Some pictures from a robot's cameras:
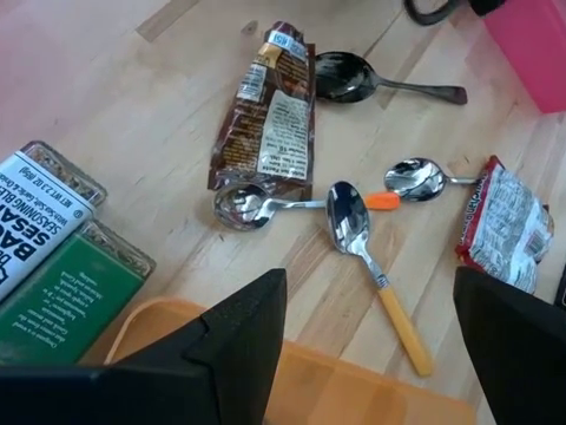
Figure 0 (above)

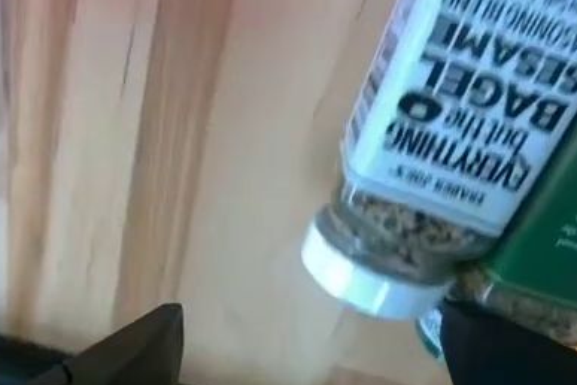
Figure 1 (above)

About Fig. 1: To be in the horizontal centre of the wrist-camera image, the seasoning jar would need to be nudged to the left.
